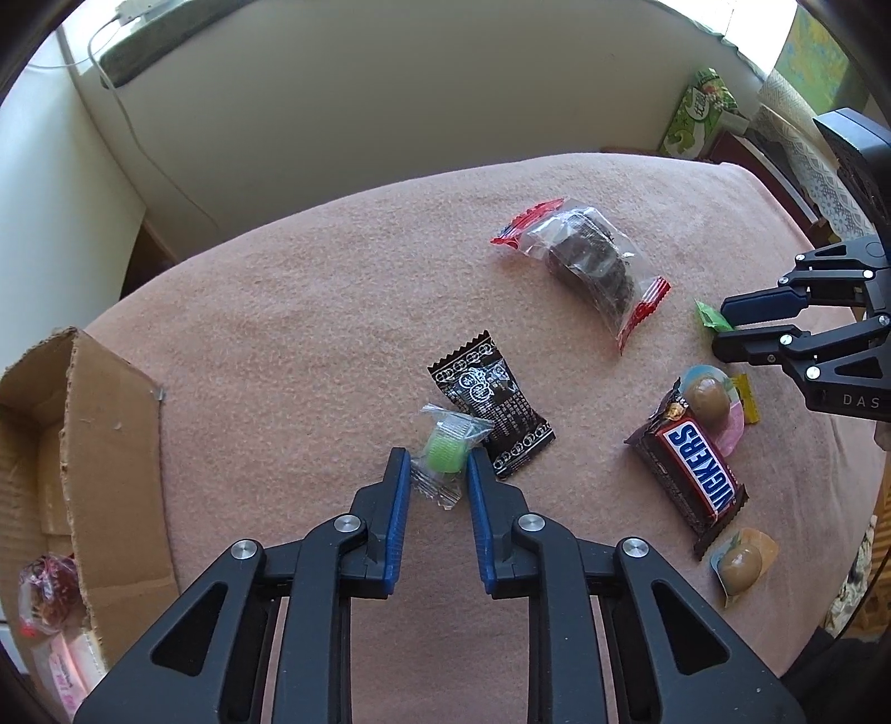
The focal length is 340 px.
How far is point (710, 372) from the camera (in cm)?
12.7
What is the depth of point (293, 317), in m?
0.147
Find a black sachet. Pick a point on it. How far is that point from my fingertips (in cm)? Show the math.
Where the fingertips would meet: pixel (438, 459), depth ≈ 13.1 cm
Black sachet: pixel (493, 412), depth ≈ 12.3 cm
Forward = object depth - fingertip depth = 12.3 - 13.1 = -0.8 cm
Right of the fingertips ≈ 2.0 cm
Down from the fingertips ≈ -1.9 cm
Distance = √(forward² + right² + down²) = √((-0.8)² + 2.0² + (-1.9)²) = 2.9 cm
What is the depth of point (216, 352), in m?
0.140
